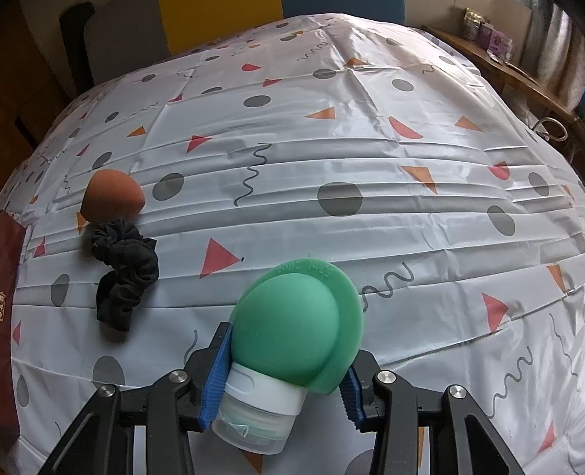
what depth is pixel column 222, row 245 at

Seen from the camera, pixel column 222, row 245 lies at a depth of 15.5 cm.

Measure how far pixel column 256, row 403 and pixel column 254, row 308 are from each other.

The direct distance between pixel column 256, row 403 and pixel column 254, row 308 works out to 3.9 cm.

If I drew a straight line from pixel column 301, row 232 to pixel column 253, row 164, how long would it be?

The distance separating pixel column 301, row 232 and pixel column 253, row 164 is roughly 7.6 cm.

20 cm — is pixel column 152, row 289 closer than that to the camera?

Yep.

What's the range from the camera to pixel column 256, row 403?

The distance between the lens and pixel column 256, row 403 is 8.0 cm.

